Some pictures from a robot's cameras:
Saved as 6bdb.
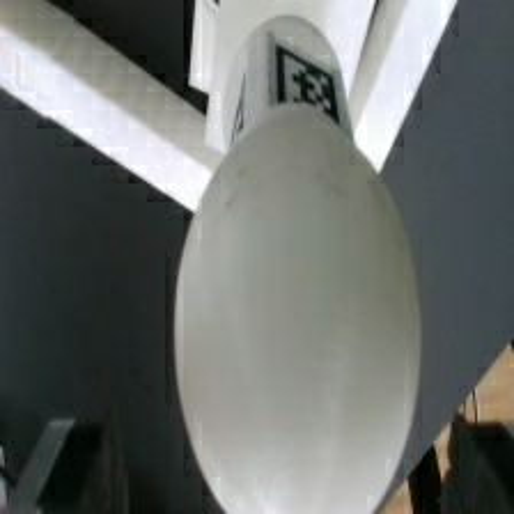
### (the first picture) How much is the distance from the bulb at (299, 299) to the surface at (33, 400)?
36.1 cm

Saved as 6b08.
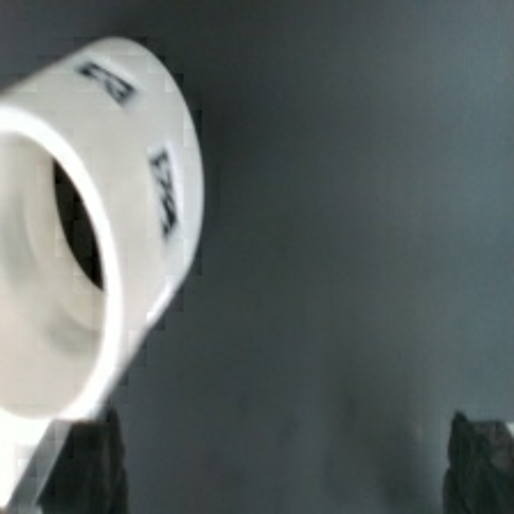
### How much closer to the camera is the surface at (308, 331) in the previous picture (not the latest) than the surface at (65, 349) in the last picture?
9.6 cm

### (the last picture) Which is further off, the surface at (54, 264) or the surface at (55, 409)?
the surface at (54, 264)

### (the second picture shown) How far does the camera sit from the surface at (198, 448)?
23.6 cm

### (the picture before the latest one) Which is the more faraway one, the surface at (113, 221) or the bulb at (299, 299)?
the surface at (113, 221)

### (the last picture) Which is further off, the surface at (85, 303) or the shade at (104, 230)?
the surface at (85, 303)

